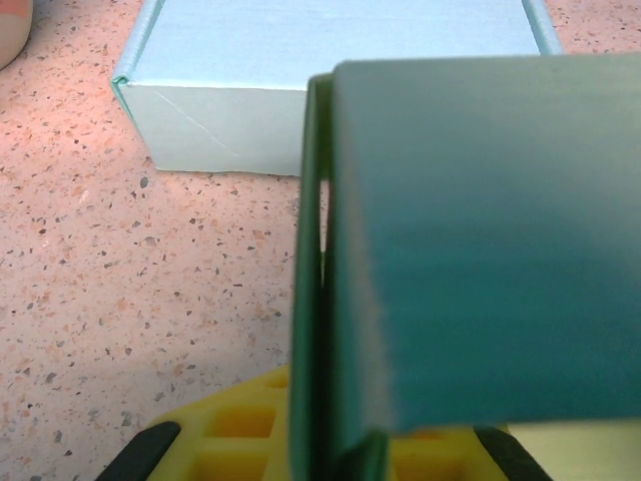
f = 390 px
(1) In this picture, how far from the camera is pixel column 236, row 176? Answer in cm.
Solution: 16.1 centimetres
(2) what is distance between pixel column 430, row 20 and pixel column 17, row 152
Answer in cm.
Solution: 17.9 centimetres
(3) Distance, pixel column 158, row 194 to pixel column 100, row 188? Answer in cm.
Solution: 2.5 centimetres
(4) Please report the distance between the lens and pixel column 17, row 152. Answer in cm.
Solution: 16.7 centimetres
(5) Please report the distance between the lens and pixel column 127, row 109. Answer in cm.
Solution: 13.8 centimetres
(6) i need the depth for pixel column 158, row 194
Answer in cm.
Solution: 15.6 centimetres
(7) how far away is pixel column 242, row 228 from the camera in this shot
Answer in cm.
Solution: 14.9 centimetres
